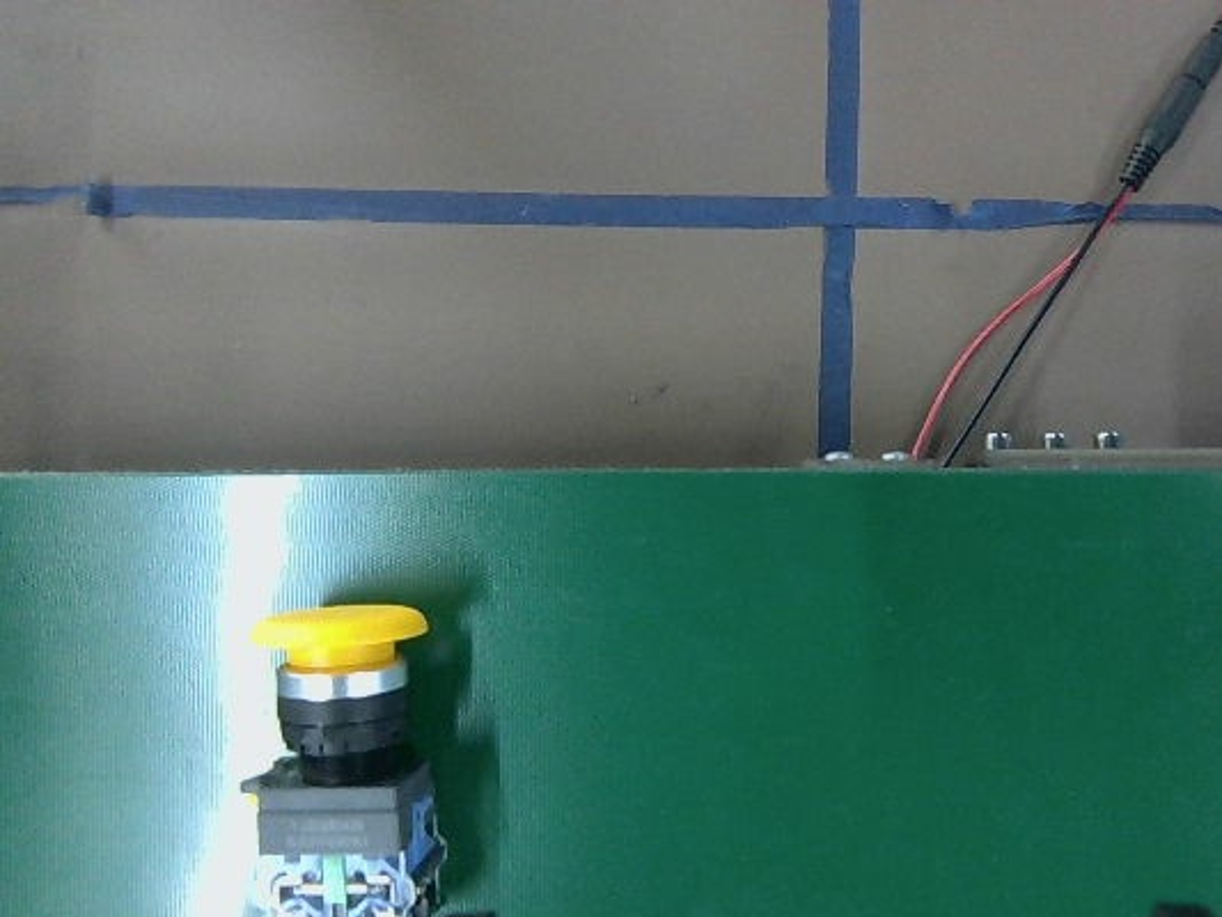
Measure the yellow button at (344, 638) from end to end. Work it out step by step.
Real span ~ 3.5 cm
Endpoints: (253, 638), (406, 638)
Span in the image = 406 - 253 = 153 px
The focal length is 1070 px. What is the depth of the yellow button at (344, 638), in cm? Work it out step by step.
Depth = focal length * real span / span in the image = 1070 * 3.5 / 153 = 24.5 cm
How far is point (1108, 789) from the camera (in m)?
0.269
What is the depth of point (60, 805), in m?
0.269
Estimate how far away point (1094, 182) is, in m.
0.339
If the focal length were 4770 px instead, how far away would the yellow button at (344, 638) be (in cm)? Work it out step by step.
Depth = focal length * real span / span in the image = 4770 * 3.5 / 153 = 109.1 cm
